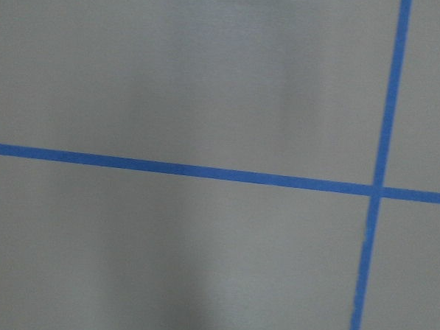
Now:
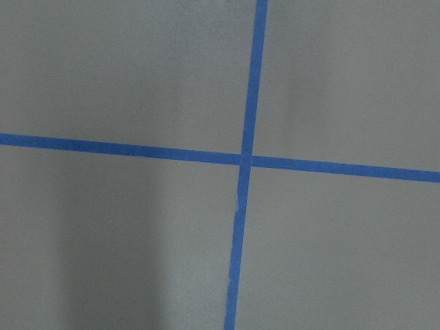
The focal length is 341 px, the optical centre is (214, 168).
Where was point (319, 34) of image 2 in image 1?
[439, 68]
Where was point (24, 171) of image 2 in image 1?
[148, 195]
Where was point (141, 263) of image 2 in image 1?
[256, 288]
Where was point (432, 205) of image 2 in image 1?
out of view
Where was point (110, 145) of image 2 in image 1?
[231, 172]
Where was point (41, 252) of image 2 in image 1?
[160, 274]
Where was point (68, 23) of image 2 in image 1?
[197, 53]
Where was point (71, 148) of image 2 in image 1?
[194, 174]
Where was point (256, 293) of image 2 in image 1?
[367, 321]
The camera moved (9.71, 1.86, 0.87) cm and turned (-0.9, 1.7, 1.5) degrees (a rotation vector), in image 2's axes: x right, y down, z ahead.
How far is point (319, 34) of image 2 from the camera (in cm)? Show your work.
Match in image 1: (439, 68)
Lens distortion: small
With the camera's turn undone = (439, 68) rotated by (0.9, -1.7, -1.5) degrees = (423, 58)
Disparity in x = 423 - 319 = 104 px
Pixels from centre = 423 - 214 = 209 px
Depth = (focal length × move right - pixels from centre × move ahead) / disparity = (341 × 9.71 - 209 × 0.87) / 104 = (3311.11 - 181.83) / 104 = 3129.28 / 104 = 30.1 cm
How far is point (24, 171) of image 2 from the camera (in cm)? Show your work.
Match in image 1: (148, 195)
Lens distortion: small
With the camera's turn undone = (148, 195) rotated by (0.9, -1.7, -1.5) degrees = (138, 192)
Disparity in x = 138 - 24 = 114 px
Pixels from centre = 138 - 214 = -76 px
Depth = (focal length × move right - pixels from centre × move ahead) / disparity = (341 × 9.71 - (-76) × 0.87) / 114 = (3311.11 - (-66.12)) / 114 = 3377.23 / 114 = 29.6 cm
